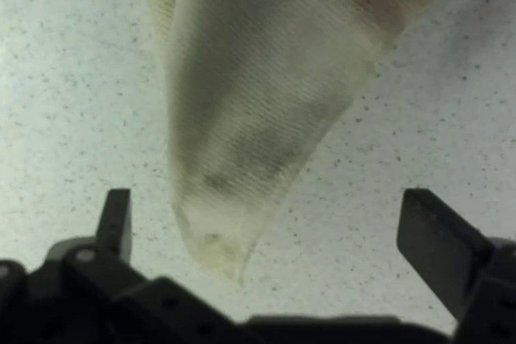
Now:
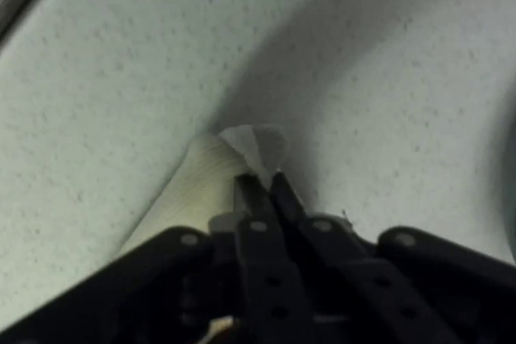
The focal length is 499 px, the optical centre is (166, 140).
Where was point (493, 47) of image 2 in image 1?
out of view
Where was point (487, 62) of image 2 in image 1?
out of view
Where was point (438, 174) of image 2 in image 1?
out of view
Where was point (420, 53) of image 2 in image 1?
out of view
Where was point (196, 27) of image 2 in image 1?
out of view
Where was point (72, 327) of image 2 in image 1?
on the gripper
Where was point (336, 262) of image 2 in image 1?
on the gripper
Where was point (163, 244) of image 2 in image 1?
on the gripper
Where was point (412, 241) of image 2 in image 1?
on the gripper
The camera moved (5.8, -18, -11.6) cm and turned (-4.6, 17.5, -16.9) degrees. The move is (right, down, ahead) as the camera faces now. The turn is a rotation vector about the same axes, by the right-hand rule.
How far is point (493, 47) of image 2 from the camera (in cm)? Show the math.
Same point in image 1: out of view, so can't triangulate
Depth by eye ≈ 23.6 cm
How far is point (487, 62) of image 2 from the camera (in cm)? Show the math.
Same point in image 1: out of view, so can't triangulate
Depth by eye ≈ 23.9 cm
